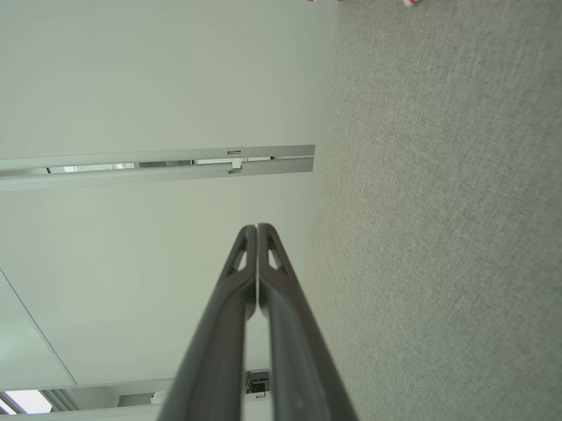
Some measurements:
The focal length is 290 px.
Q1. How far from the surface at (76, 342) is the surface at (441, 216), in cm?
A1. ~135.4 cm

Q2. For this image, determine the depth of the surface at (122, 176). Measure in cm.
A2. ~73.6 cm

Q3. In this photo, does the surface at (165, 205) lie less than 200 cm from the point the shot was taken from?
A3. yes

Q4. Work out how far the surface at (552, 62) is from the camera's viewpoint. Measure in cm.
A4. ~12.2 cm

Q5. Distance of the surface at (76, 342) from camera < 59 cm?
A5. no

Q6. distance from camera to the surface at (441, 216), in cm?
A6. ~18.6 cm

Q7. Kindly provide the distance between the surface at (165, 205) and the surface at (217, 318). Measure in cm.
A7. ~80.5 cm

